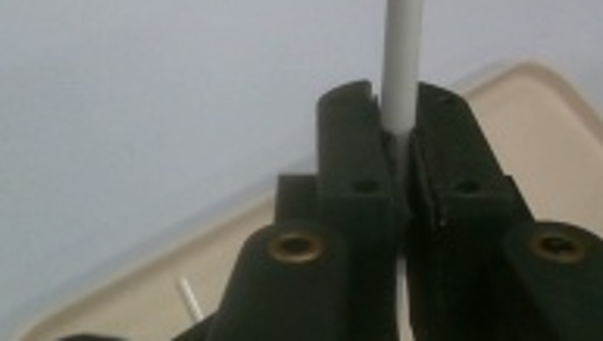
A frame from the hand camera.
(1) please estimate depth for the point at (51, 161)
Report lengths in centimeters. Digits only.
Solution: 28.8
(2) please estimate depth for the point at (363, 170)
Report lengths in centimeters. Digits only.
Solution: 8.4
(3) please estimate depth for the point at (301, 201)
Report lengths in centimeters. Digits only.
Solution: 8.8
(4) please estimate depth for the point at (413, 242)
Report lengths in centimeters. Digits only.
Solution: 8.7
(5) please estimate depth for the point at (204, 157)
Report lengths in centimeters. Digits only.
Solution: 31.7
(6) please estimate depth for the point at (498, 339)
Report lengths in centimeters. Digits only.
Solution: 7.7
